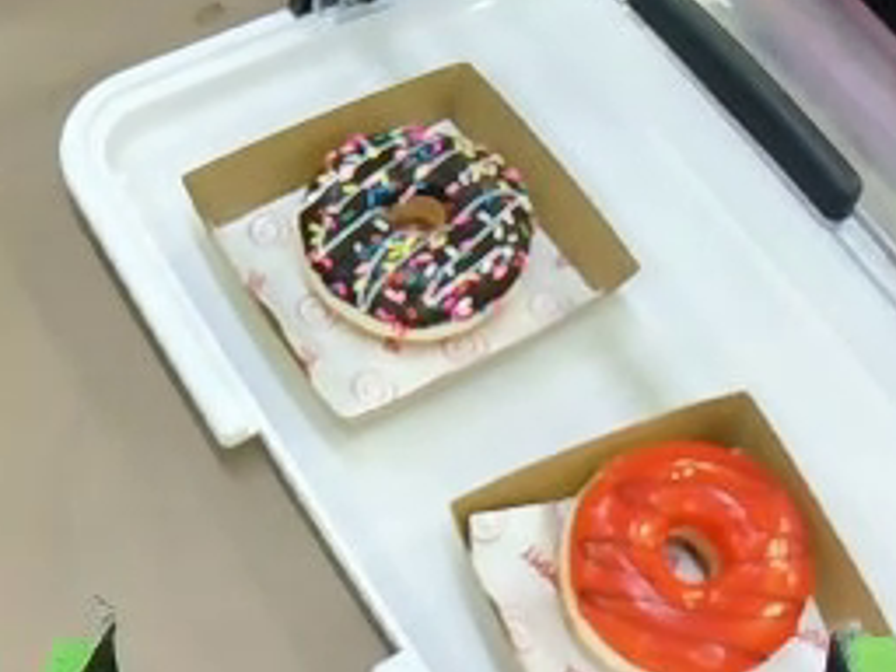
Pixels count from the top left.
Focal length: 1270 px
Before I do anything, I need to know how wide the sprinkled donut at pixel (418,225) is. Use inches.
Answer: 3.5 in
The sprinkled donut at pixel (418,225) is how far from the red donut at pixel (691,617)? Use inches.
Answer: 7.3 in
The sprinkled donut at pixel (418,225) — depth? Use inches.
Answer: 19.6 in
What's the camera depth reading for the red donut at pixel (691,617)? Use inches.
Answer: 16.8 in
